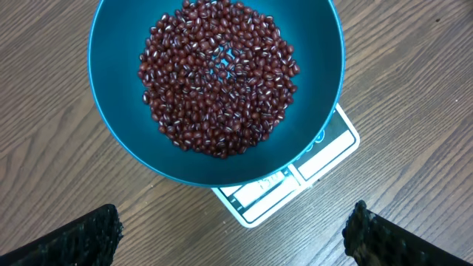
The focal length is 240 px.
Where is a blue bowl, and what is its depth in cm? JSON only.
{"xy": [306, 18], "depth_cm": 18.1}
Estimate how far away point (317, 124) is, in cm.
16.4
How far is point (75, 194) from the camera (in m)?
0.260
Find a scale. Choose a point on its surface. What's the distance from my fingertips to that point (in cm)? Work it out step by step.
Where the fingertips would meet: at (235, 218), depth ≈ 9.5 cm
Scale: at (253, 200), depth ≈ 24.5 cm
Forward = object depth − fingertip depth = 24.5 − 9.5 = 15.0 cm
Right of the fingertips ≈ 1.8 cm
Down from the fingertips ≈ 3.5 cm
Total distance = √(forward² + right² + down²) = √(15.0² + 1.8² + 3.5²) = 15.5 cm
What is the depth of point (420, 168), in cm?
26.3
